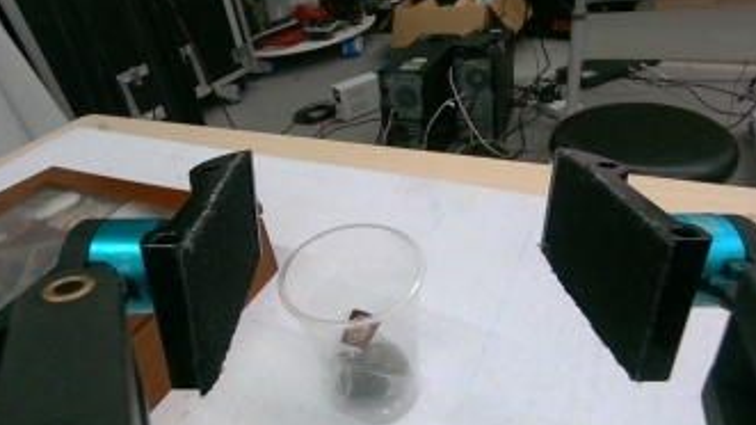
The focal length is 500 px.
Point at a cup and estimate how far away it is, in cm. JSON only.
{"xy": [350, 275], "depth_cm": 27.3}
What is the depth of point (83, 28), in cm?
182.2
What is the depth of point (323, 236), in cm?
25.9
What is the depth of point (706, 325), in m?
0.29
